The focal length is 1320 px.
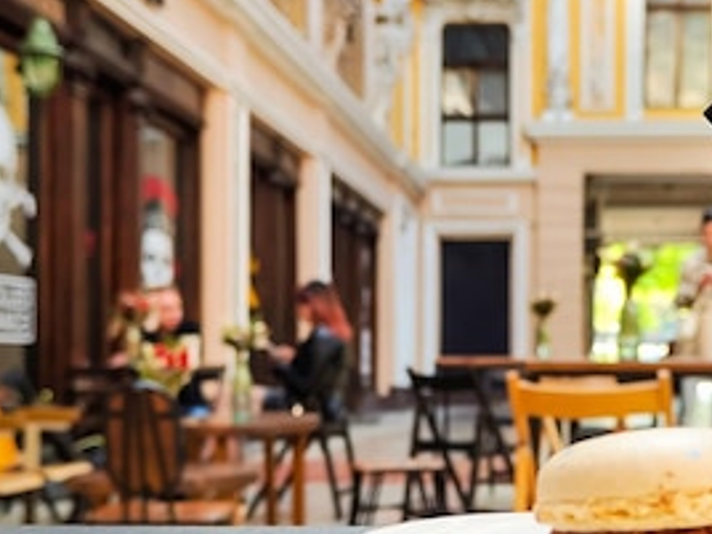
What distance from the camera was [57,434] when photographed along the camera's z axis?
254 inches

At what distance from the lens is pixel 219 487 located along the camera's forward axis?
5247 millimetres

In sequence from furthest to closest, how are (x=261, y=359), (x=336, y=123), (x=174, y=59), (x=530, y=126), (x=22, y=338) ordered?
(x=530, y=126)
(x=336, y=123)
(x=261, y=359)
(x=174, y=59)
(x=22, y=338)

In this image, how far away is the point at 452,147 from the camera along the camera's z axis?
20.1 metres

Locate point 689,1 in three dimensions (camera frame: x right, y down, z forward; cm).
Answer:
(508, -405, 1974)

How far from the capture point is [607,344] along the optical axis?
369 inches

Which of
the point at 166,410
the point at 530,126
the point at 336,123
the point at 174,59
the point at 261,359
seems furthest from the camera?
the point at 530,126

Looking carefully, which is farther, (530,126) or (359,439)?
(530,126)

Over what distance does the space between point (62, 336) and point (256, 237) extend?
4.51 metres

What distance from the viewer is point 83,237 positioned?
25.6 ft

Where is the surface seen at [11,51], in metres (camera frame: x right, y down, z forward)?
(-1.74, -1.10, 6.90)

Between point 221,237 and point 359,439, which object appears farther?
point 359,439

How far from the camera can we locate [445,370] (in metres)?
7.84

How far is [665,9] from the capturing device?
19.7m

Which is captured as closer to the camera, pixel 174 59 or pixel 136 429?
pixel 136 429

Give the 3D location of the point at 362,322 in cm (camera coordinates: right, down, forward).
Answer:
(10, 72, 1714)

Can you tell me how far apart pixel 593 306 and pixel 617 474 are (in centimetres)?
1998

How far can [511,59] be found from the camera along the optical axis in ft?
65.2

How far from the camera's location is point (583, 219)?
19636 millimetres

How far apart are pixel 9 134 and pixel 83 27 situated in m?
0.99

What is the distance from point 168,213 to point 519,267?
11.2 meters

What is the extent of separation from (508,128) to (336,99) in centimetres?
685

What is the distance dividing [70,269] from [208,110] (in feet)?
9.39
